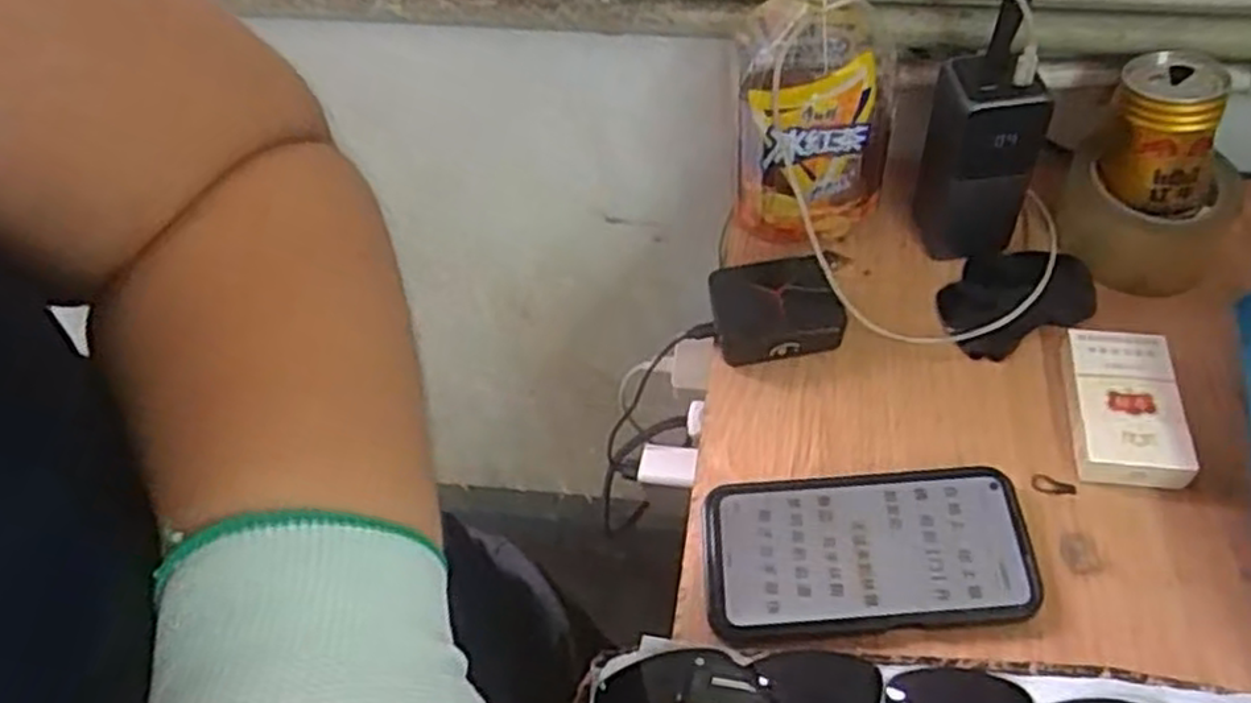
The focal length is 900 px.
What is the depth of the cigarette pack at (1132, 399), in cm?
50.9
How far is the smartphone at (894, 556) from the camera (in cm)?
46.2
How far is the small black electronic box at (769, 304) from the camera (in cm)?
54.5
